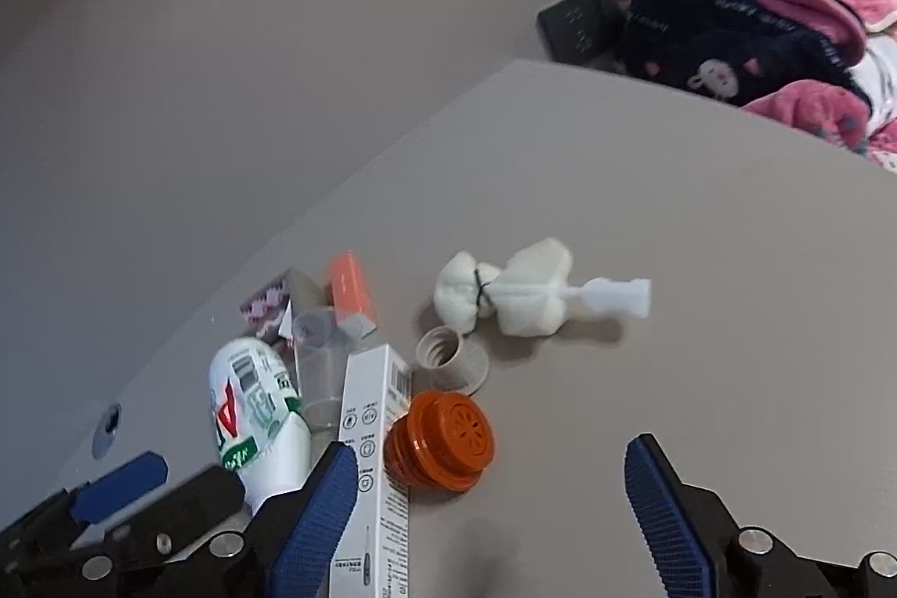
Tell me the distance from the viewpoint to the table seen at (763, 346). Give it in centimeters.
19.1
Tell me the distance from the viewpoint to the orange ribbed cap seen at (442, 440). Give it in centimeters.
18.1
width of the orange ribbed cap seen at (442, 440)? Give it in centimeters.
4.6
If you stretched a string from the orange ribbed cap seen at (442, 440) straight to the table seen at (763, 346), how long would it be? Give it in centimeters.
14.5
